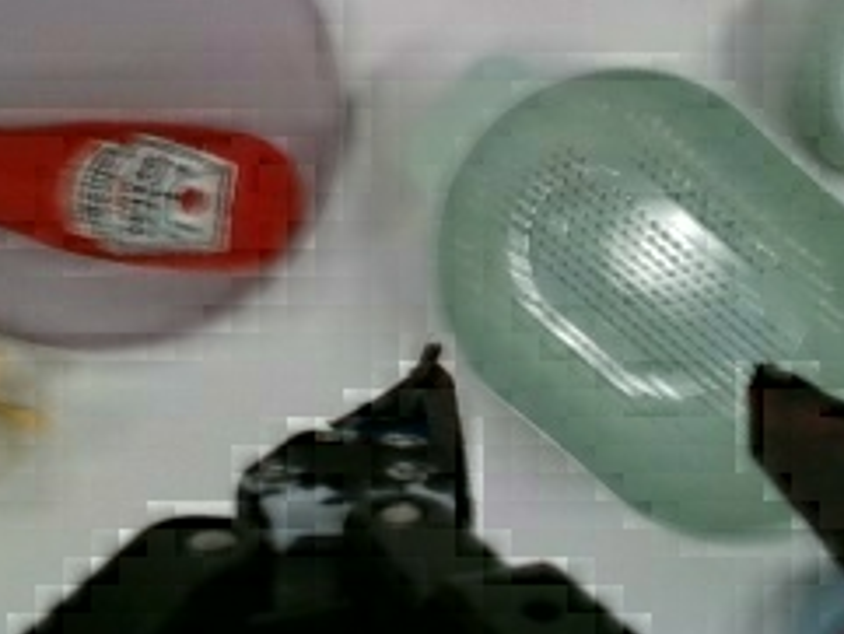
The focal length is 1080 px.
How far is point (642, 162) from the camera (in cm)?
52.8
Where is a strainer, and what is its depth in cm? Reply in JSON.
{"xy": [674, 292], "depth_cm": 53.1}
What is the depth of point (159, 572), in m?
0.098
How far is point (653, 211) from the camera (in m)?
0.530
